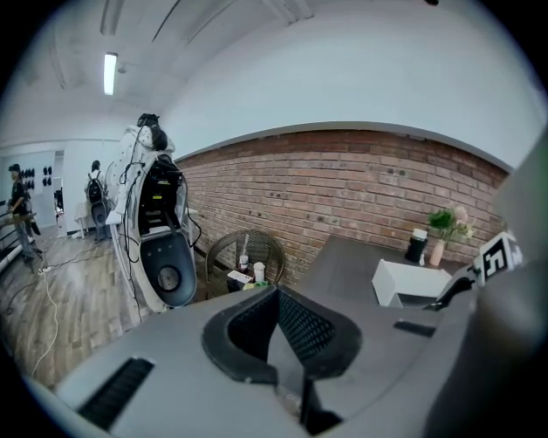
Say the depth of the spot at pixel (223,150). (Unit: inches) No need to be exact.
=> 50in
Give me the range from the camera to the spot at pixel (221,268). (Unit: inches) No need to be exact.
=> 61in
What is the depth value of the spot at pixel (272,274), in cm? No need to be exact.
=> 106cm
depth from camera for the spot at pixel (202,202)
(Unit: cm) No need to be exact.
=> 161cm
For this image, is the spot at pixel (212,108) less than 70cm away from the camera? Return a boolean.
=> False
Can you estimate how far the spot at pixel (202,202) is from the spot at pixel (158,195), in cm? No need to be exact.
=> 105cm
